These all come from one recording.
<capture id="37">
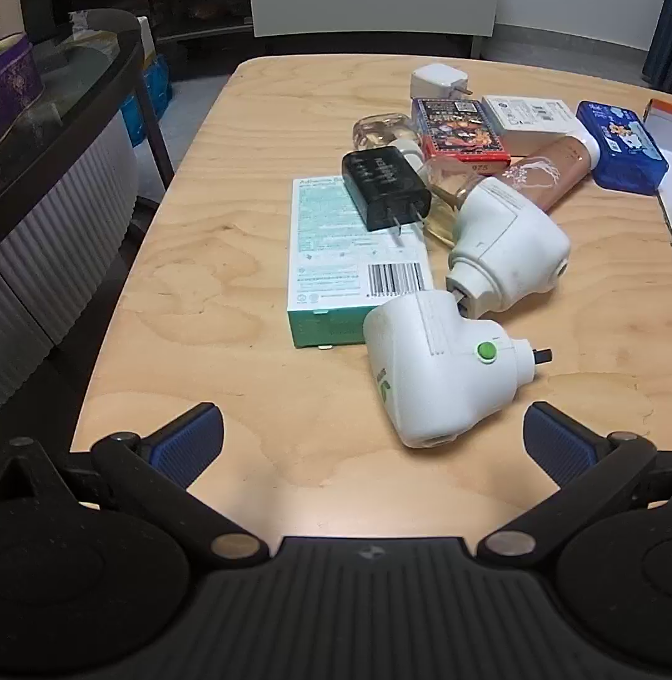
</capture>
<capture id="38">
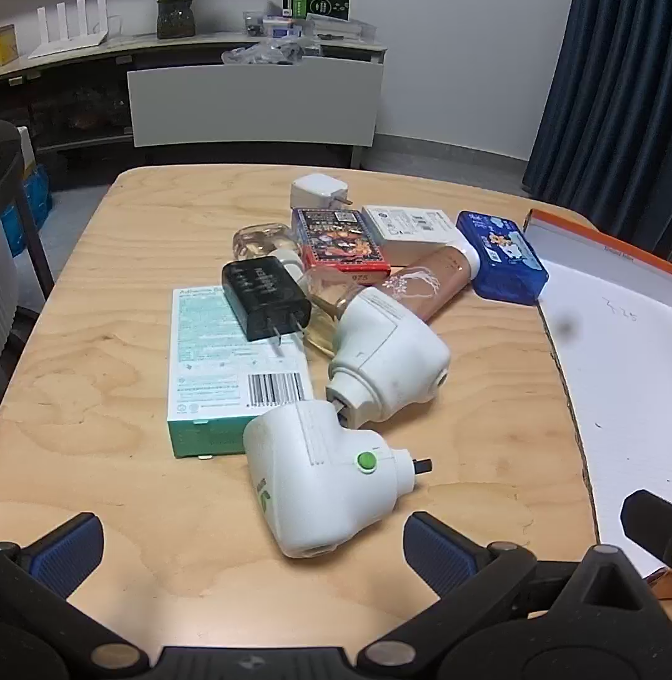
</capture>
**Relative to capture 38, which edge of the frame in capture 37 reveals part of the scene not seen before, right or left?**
left

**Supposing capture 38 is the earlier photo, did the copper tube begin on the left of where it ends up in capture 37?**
yes

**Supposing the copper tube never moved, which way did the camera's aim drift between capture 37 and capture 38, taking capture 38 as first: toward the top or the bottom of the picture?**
the bottom

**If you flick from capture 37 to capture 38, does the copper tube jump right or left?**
left

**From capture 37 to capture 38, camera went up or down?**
up

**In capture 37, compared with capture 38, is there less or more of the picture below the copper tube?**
more

